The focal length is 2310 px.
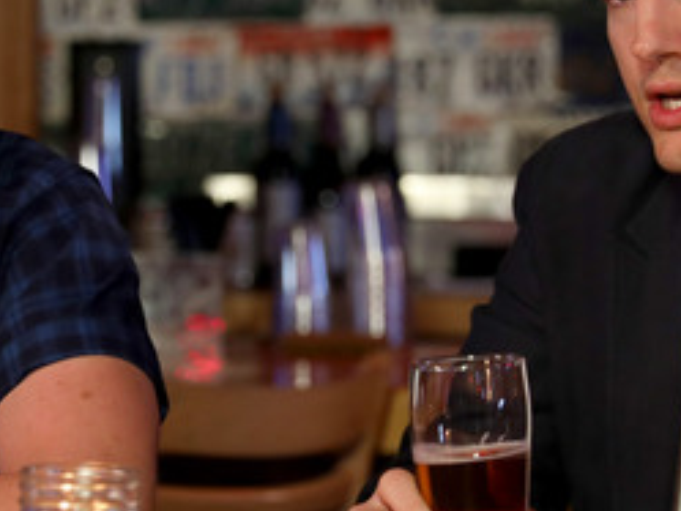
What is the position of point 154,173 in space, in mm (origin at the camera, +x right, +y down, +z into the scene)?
(-461, -204, 5717)

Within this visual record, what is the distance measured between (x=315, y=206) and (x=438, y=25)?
75 centimetres

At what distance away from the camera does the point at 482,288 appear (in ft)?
16.6

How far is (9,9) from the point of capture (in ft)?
17.4

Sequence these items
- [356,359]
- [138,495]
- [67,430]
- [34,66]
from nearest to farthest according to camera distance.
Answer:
[138,495] < [67,430] < [356,359] < [34,66]

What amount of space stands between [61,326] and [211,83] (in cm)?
367

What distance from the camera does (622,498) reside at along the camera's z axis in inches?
81.2

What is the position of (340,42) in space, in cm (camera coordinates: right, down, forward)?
(0, -52, 566)

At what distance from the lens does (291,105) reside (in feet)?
18.6

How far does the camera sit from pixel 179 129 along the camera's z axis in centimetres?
570

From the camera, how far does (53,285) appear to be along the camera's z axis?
2.06 metres

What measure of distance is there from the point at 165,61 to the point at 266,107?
274 mm

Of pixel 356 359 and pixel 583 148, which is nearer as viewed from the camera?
pixel 583 148

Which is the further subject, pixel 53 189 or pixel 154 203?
pixel 154 203

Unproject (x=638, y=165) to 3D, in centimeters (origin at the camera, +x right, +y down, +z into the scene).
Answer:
(28, -8, 217)

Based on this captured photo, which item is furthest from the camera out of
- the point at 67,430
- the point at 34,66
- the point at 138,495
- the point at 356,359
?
the point at 34,66

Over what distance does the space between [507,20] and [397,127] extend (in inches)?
14.6

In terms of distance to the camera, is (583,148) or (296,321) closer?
(583,148)

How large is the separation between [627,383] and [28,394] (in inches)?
21.0

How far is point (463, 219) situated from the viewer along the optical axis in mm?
5605

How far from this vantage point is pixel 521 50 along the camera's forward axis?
566cm

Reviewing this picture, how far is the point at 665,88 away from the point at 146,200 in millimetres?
3763

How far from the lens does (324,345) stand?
396 cm
